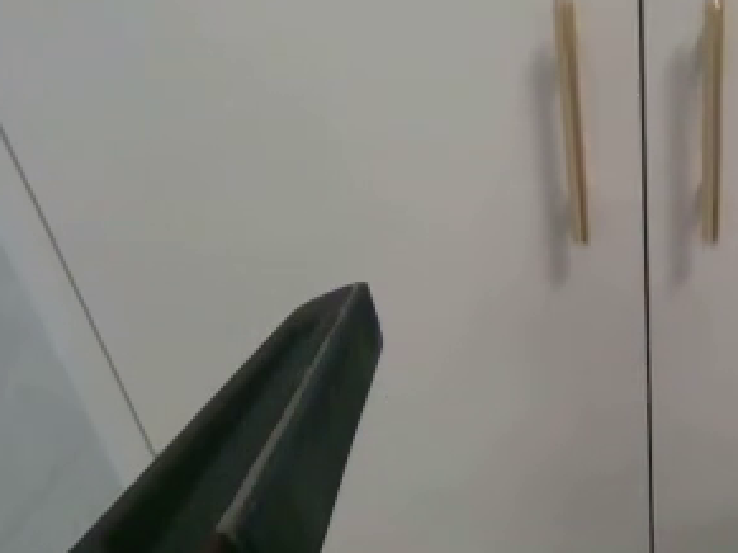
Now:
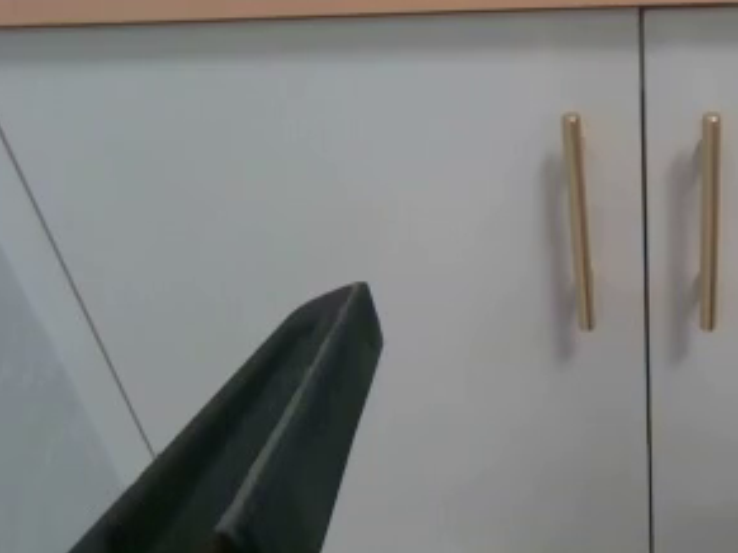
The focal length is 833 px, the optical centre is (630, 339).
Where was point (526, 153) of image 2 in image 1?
[516, 47]
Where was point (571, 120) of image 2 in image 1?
[564, 3]
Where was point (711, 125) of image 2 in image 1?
[714, 11]
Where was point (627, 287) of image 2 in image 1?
[624, 201]
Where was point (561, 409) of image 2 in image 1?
[555, 339]
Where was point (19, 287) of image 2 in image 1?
out of view
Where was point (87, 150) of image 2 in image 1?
[48, 46]
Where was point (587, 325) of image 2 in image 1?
[582, 240]
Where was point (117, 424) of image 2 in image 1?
[87, 357]
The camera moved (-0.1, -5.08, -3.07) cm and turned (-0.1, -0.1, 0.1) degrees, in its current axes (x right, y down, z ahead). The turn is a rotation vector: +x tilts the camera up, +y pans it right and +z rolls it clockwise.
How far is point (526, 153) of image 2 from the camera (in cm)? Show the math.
Same point in image 1: (516, 47)
Lens distortion: small
With the camera's turn undone = (516, 47) rotated by (0.1, 0.1, -0.1) degrees = (517, 46)
Disparity in y = 46 - 153 = -107 px
Pixels from centre = 46 - 339 = -293 px
Depth = (focal length * move down - pixels from centre * move ahead) / disparity = (833 * (-5.08) - (-293) * (-3.07)) / (-107) = (-4231.64 - 899.51) / (-107) = -5131.15 / (-107) = 48.0 cm
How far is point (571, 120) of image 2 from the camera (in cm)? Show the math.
Same point in image 1: (564, 3)
Lens distortion: small
With the camera's turn undone = (564, 3) rotated by (0.1, 0.1, -0.1) degrees = (565, 1)
Disparity in y = 1 - 120 = -119 px
Pixels from centre = 1 - 339 = -338 px
Depth = (focal length * move down - pixels from centre * move ahead) / disparity = (833 * (-5.08) - (-338) * (-3.07)) / (-119) = (-4231.64 - 1037.66) / (-119) = -5269.3 / (-119) = 44.3 cm
